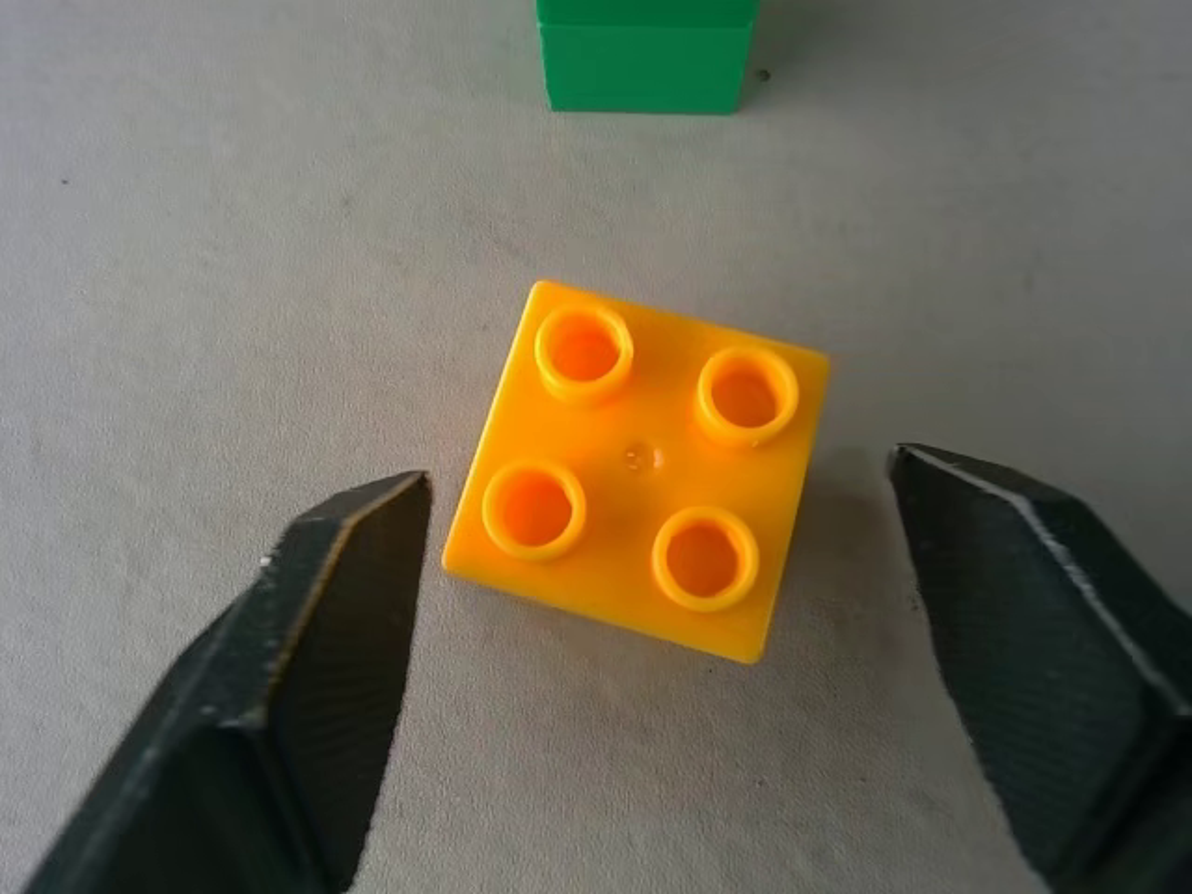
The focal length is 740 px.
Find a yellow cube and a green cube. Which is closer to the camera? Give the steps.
Yellow cube: pixel (639, 464), depth ≈ 8.3 cm
Green cube: pixel (647, 53), depth ≈ 10.8 cm
Depths: 8.3 < 10.8
Closer: yellow cube
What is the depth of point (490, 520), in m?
0.078
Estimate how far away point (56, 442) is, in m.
0.107
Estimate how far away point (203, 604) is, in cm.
10.1
